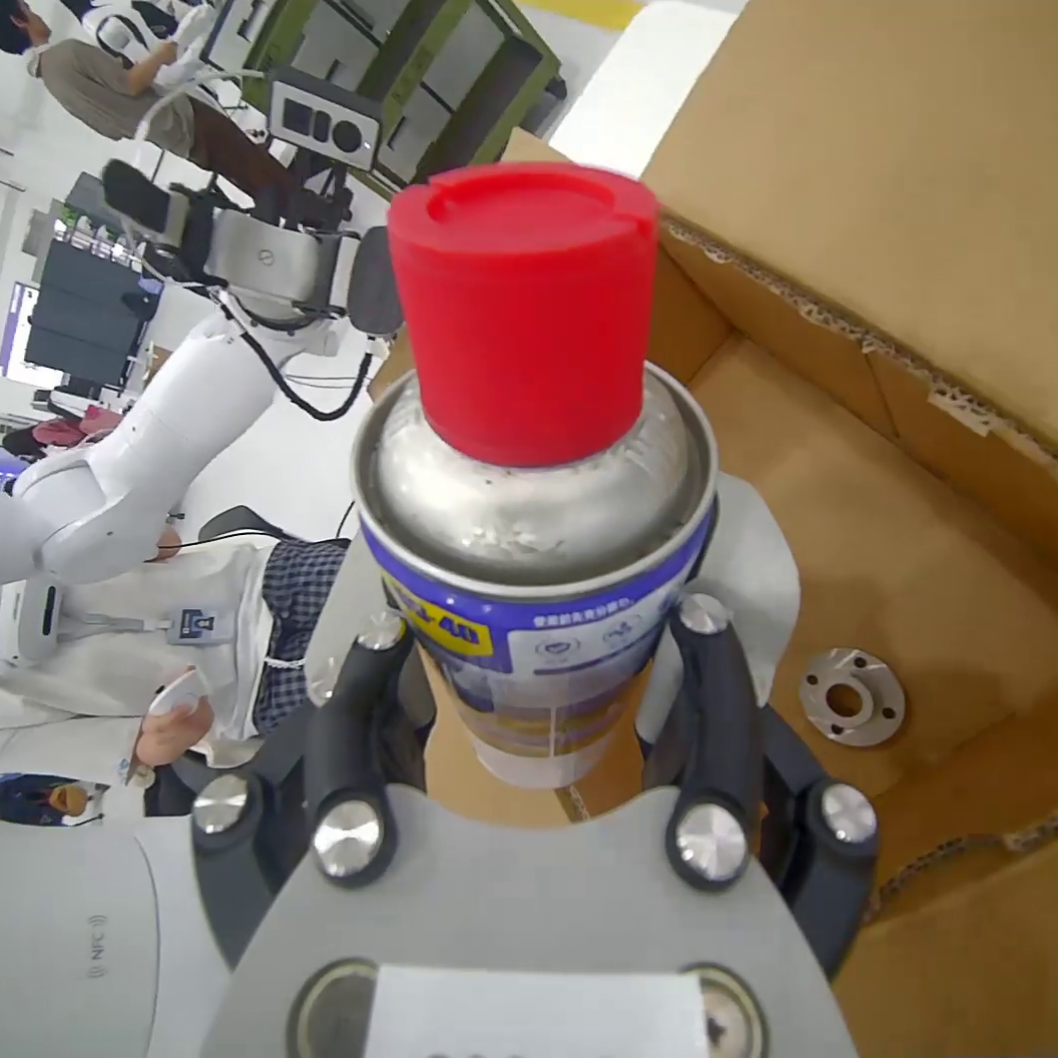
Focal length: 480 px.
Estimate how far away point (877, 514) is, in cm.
28.3
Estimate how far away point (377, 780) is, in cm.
6.5
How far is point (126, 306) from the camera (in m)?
4.115
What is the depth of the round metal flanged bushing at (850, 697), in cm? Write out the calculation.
True size ≈ 5.7 cm
Edge pixels: (800, 697), (905, 697)
Apparent size = 905 - 800 = 105 px
Depth = focal length * true size / apparent size = 480 * 5.7 / 105 = 26.1 cm
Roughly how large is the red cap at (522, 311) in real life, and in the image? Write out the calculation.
True size ≈ 4.2 cm
Edge pixels: (522, 163), (522, 466)
Apparent size = 466 - 163 = 303 px
